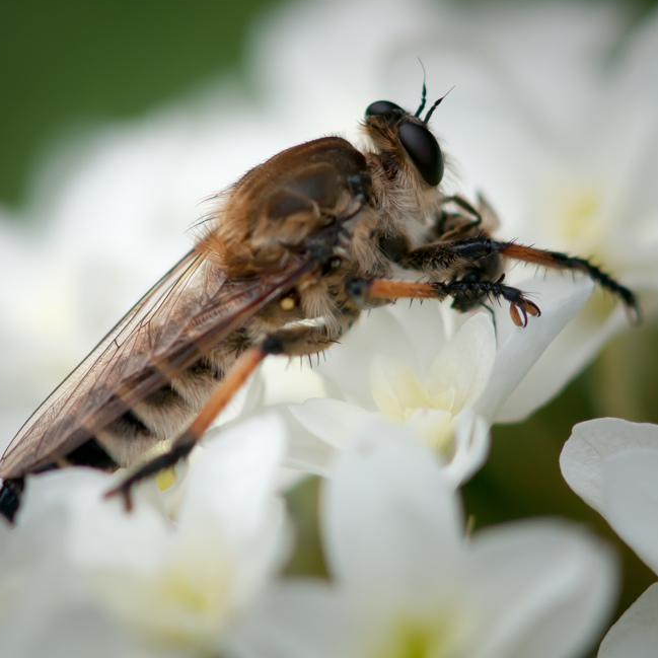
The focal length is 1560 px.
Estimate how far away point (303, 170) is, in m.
0.062
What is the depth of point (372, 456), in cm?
4.5
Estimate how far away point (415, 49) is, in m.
0.073
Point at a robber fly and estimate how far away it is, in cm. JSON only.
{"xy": [276, 297], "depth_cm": 6.1}
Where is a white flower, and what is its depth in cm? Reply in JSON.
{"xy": [435, 377], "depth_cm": 5.4}
